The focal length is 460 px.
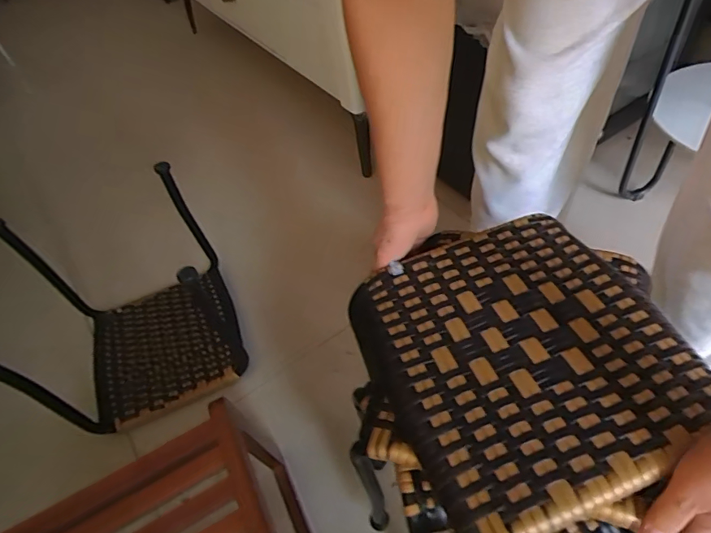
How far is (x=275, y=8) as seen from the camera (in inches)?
57.18

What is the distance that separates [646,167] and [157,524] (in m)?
1.101

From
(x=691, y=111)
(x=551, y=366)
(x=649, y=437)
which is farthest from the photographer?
(x=691, y=111)

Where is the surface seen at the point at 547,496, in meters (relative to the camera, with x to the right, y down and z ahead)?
(0.140, 0.167, 0.321)

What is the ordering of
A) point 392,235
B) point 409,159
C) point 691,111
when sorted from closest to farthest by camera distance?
point 409,159
point 392,235
point 691,111

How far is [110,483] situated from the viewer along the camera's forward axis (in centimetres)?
49.6

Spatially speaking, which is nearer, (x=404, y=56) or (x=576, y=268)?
(x=404, y=56)

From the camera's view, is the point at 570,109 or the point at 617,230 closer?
the point at 570,109

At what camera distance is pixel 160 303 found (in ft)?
3.244

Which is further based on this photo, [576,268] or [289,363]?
[289,363]

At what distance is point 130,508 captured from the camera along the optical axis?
48.2cm

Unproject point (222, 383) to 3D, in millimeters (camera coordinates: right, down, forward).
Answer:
(-244, 216, 863)

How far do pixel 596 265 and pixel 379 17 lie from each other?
12.50 inches

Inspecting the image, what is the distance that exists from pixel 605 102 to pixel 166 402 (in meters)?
0.869

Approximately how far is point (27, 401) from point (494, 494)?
0.688 m

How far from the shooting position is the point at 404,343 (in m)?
0.437

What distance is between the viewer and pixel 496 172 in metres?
0.631

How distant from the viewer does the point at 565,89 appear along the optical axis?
50.2 centimetres

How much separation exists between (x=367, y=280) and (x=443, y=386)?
0.509 feet

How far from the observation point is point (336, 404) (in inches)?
32.40

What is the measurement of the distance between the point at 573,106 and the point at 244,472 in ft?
1.796

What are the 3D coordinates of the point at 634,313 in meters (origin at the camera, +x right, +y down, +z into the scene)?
(0.265, 0.044, 0.413)

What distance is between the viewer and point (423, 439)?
37.9cm
